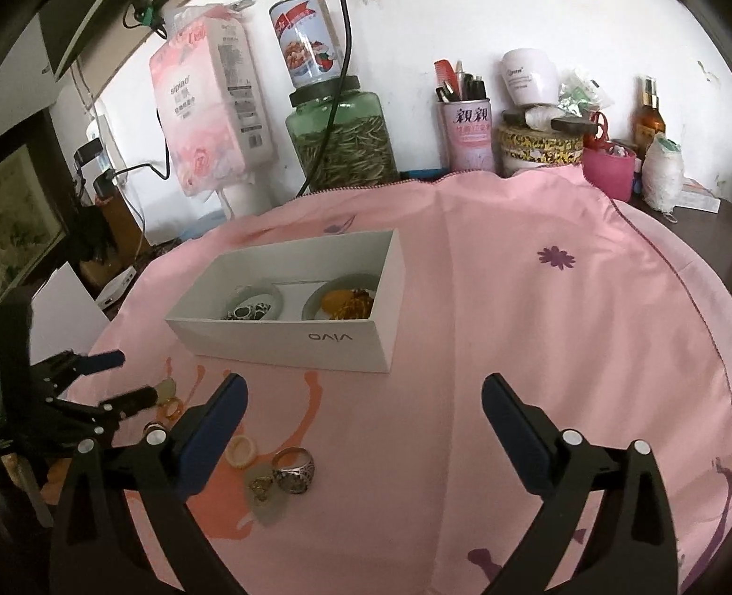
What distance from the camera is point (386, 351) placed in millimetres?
167

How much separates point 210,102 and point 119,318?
0.337m

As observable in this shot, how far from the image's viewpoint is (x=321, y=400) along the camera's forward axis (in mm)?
169

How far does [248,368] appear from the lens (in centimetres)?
20.4

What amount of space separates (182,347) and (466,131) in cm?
37.7

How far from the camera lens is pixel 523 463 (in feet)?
0.220

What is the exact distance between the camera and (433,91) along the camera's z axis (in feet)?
0.970

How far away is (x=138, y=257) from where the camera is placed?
22.38 inches

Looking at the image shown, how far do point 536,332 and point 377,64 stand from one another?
0.355m

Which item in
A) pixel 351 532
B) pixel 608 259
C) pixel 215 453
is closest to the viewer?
pixel 215 453

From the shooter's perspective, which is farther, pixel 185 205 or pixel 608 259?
pixel 185 205

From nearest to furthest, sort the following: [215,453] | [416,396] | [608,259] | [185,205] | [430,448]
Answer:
1. [215,453]
2. [430,448]
3. [416,396]
4. [608,259]
5. [185,205]

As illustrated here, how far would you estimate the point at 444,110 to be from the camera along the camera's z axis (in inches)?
10.56

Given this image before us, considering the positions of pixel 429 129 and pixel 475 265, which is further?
pixel 429 129

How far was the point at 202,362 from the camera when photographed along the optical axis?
219 millimetres

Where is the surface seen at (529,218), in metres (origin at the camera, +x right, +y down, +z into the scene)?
(0.166, -0.080, 0.252)

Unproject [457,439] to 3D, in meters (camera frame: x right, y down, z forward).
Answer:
(0.047, 0.072, 0.129)

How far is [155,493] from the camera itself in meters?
0.040

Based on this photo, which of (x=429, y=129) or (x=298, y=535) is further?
(x=429, y=129)

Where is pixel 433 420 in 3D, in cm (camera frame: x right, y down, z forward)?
(3.6, 6.6, 14.1)

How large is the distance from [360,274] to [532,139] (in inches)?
8.84

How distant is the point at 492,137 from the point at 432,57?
13.1 centimetres

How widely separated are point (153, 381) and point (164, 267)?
9.05 inches
